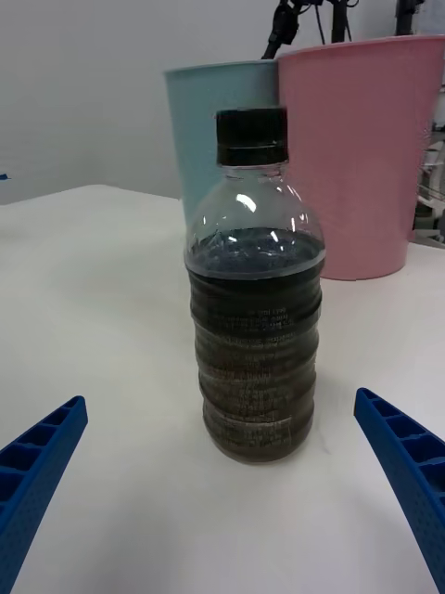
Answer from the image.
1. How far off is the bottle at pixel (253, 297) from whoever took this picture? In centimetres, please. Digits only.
15.8
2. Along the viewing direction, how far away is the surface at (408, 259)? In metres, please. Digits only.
0.442
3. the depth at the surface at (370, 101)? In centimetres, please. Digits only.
31.5
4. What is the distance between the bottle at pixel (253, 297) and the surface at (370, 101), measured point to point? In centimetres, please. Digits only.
26.1
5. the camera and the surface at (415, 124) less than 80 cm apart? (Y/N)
Y
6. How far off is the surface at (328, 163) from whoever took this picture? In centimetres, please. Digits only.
35.3
